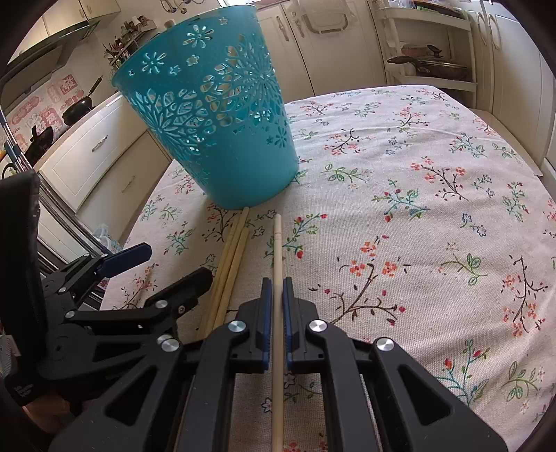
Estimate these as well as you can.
What's the depth to the single chopstick located at 277,243?
A: 15 centimetres B: 7 centimetres
A
What's the distance to the basket located at 215,125 from the camera position?
A: 25 centimetres B: 3 centimetres C: 6 centimetres D: 12 centimetres
D
Point 335,62 and point 379,281: which one is nearer to the camera?
A: point 335,62 B: point 379,281
B
Which sits further from the lens, point 333,276 or point 259,366?
A: point 259,366 B: point 333,276
B
Guess how far point 166,312 is from the lens.
A: 28 centimetres B: 5 centimetres C: 9 centimetres D: 16 centimetres
C
Please determine how far apart point 379,281 and the basket located at 215,125 are.
A: 23 centimetres B: 14 centimetres C: 38 centimetres D: 9 centimetres
B
What's the distance to point 265,76 from the camera position?
A: 18 centimetres B: 12 centimetres C: 26 centimetres D: 37 centimetres
B
What's the distance to point 328,324 from the camera position?
A: 2 centimetres B: 8 centimetres C: 4 centimetres
B
